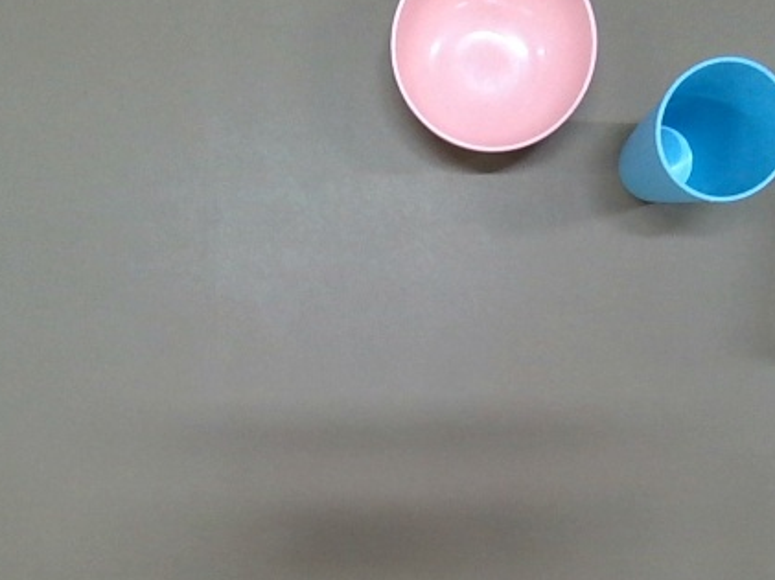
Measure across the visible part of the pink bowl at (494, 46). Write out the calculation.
Physical size ≈ 13.6 cm
Opposite edges: (393, 48), (595, 48)
Size in pixels = 595 − 393 = 202 px
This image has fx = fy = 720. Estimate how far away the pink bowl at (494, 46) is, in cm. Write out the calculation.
Depth = focal length × physical size ÷ size in pixels = 720 × 13.6 ÷ 202 = 48.5 cm
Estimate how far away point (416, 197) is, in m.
0.529
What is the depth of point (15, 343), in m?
0.541
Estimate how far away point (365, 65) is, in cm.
51.8
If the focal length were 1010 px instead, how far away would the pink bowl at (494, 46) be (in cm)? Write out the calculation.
Depth = focal length × physical size ÷ size in pixels = 1010 × 13.6 ÷ 202 = 68.0 cm
